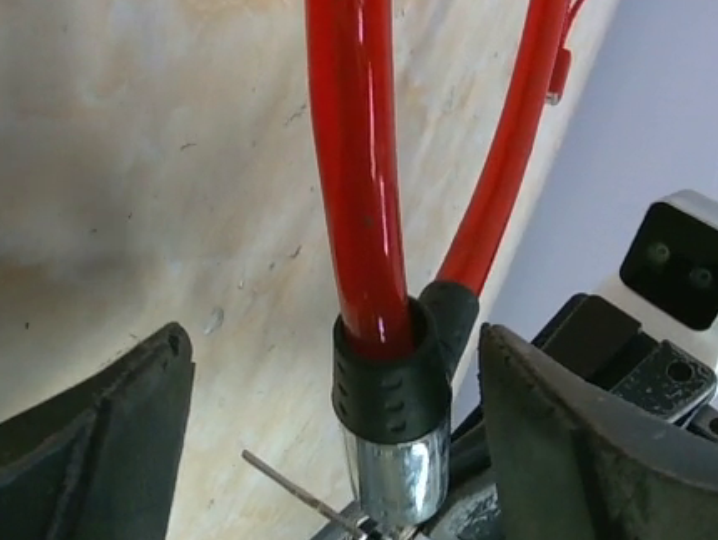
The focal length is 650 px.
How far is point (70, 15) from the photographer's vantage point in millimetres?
106

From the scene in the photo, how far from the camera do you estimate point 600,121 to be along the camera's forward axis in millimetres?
753

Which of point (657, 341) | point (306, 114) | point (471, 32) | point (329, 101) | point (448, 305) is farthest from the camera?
point (471, 32)

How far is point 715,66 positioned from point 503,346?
0.727m

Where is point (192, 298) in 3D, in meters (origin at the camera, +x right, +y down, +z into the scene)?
(-0.045, 0.008, 0.176)

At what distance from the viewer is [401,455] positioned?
0.449ft

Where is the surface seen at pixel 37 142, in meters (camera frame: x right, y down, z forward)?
(-0.056, -0.022, 0.110)

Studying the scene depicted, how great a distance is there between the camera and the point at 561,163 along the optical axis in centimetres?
76.6

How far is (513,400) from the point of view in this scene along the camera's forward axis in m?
0.119

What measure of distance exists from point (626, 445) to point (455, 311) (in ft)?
0.256

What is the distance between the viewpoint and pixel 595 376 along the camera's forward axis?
230 mm

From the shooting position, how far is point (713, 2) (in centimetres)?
71.6

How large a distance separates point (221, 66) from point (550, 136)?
0.544 meters

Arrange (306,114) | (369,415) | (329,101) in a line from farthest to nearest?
(306,114)
(369,415)
(329,101)

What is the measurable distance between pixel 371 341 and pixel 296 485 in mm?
234

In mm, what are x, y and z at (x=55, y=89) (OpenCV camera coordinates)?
(-52, -31, 110)

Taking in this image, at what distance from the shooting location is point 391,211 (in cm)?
10.8

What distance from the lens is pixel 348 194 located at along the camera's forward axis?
10.4 centimetres

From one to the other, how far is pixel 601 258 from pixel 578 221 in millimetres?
49

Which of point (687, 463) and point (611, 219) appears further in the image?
point (611, 219)

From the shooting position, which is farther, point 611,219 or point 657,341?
point 611,219

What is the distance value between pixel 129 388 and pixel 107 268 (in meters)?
0.045
